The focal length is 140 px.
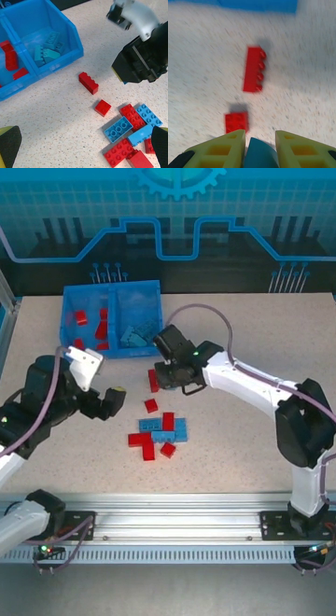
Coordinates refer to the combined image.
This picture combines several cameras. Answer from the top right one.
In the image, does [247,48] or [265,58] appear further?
[265,58]

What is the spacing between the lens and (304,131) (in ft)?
0.629

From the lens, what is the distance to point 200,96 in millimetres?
233

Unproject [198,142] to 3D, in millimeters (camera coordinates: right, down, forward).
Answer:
(-88, 97, 228)

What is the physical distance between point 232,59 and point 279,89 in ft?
0.293

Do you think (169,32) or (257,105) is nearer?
(257,105)

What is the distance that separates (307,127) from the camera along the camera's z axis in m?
0.191

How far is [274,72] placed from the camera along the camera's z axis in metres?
0.208

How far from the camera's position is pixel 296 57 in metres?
0.202

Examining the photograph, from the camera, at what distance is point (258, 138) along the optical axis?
206mm

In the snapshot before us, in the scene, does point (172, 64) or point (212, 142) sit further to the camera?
point (172, 64)

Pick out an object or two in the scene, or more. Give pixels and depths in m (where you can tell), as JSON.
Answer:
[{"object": "long red brick", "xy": [253, 69], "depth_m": 0.184}, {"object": "light-blue brick", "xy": [259, 155]}, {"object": "small red brick", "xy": [236, 121], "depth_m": 0.196}]

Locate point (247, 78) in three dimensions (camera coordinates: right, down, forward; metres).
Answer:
(-0.006, -0.008, 0.185)

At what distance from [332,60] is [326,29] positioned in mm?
46

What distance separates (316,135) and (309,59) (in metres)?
0.109

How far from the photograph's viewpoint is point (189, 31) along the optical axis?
9.72 inches

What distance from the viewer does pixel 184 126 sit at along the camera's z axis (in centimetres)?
23.6

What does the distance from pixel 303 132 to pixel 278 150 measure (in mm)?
127
